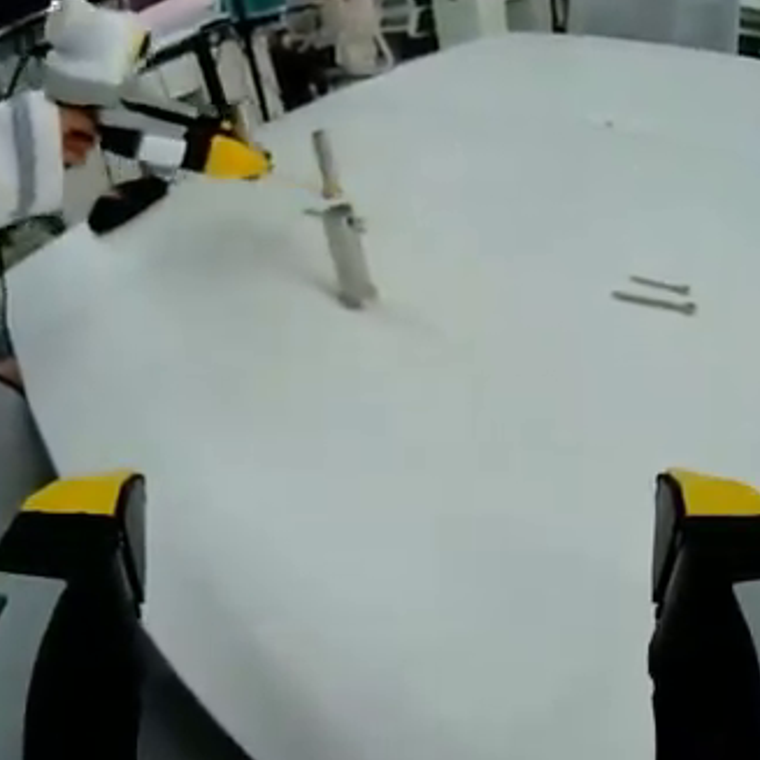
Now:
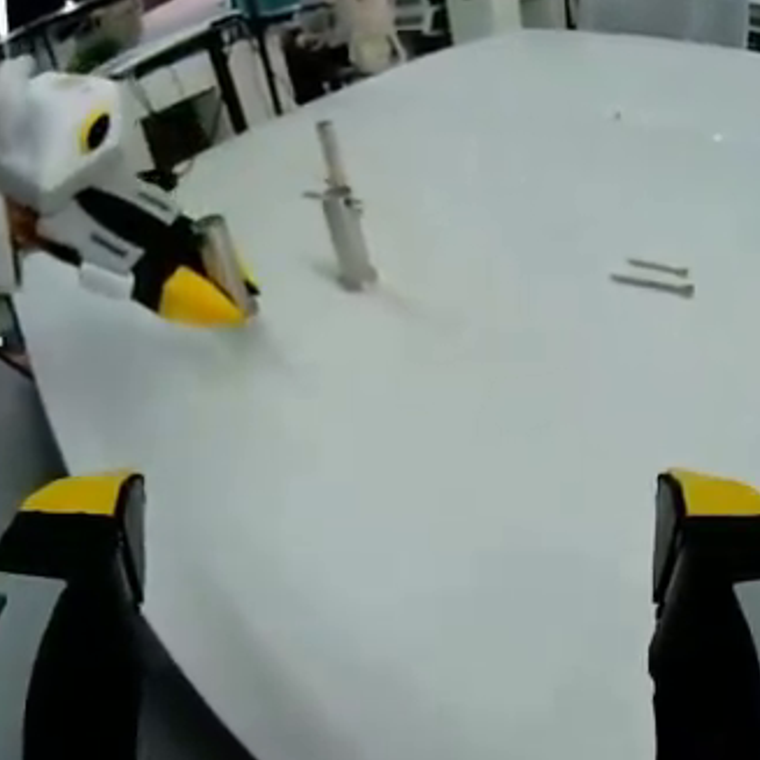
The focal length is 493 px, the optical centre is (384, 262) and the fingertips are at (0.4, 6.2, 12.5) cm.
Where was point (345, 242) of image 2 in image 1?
[345, 260]
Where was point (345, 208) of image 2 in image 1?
[346, 226]
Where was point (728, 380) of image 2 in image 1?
[727, 395]
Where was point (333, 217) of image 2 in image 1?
[333, 234]
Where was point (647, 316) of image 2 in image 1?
[646, 333]
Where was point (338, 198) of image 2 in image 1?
[339, 217]
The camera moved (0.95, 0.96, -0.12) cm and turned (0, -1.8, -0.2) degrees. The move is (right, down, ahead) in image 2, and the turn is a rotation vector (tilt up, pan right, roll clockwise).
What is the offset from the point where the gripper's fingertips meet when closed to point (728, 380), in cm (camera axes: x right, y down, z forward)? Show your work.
In image 1: (727, 395)
Lens distortion: too large to triangulate
Depth by eye ≈ 19.2 cm
Right of the camera ≈ 16.7 cm
Down from the camera ≈ 5.7 cm
Offset = (right, down, depth) - fingertips = (16.7, 5.7, 19.2) - (0.4, 6.2, 12.5) = (16.3, -0.5, 6.7) cm
If I closed now, would that point be between the fingertips? no
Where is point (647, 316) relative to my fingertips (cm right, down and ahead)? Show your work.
In image 1: (646, 333)
Lens distortion: too large to triangulate
Depth by eye ≈ 24.3 cm
Right of the camera ≈ 14.5 cm
Down from the camera ≈ 3.0 cm
Offset = (right, down, depth) - fingertips = (14.5, 3.0, 24.3) - (0.4, 6.2, 12.5) = (14.1, -3.2, 11.8) cm
If I closed now, would that point be between the fingertips? no
